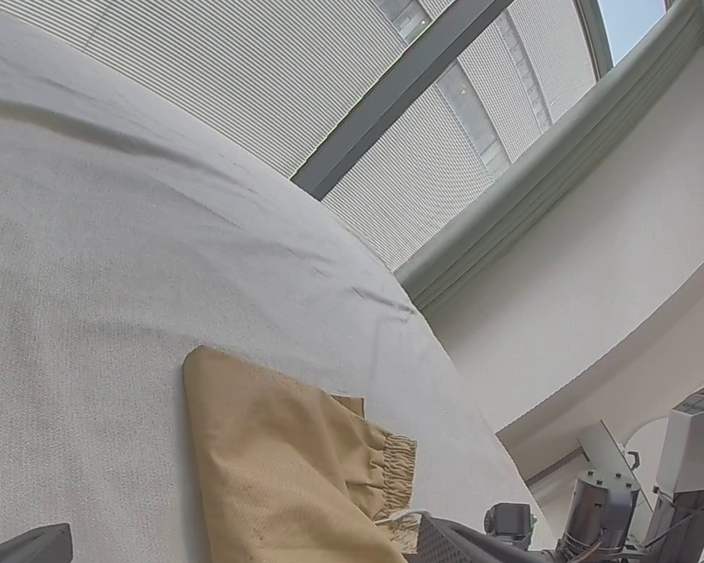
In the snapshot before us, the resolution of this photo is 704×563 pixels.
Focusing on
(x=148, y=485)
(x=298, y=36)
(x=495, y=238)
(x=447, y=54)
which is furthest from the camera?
(x=495, y=238)

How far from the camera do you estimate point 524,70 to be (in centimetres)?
158.4

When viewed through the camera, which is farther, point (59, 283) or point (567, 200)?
point (567, 200)

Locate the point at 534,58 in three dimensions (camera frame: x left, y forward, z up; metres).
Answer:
(-0.861, 1.569, 0.997)

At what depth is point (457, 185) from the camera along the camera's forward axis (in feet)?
6.04

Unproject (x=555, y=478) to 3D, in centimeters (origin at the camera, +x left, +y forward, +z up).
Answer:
(-131.0, 203.4, -111.0)

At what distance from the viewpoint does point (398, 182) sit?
5.526 feet

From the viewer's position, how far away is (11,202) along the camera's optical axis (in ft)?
0.75

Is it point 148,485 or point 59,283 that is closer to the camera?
point 148,485

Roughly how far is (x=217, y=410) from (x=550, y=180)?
210.3 cm

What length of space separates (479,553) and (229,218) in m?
0.58

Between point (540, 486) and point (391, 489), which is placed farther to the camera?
point (540, 486)

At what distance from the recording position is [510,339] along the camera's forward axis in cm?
194.9

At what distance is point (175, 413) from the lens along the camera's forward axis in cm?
22.9

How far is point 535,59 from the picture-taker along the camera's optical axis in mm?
1573

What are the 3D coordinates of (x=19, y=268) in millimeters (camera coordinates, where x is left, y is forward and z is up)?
(231, 196, 19)

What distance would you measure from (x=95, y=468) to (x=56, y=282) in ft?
0.48

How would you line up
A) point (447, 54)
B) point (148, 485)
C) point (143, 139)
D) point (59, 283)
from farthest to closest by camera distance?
point (447, 54)
point (143, 139)
point (59, 283)
point (148, 485)

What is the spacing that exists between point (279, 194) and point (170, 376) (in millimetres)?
842

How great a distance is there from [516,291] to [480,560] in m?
2.11

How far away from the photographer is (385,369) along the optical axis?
63.8cm

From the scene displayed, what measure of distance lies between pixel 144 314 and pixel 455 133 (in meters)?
1.65

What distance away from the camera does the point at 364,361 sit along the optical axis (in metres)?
0.59
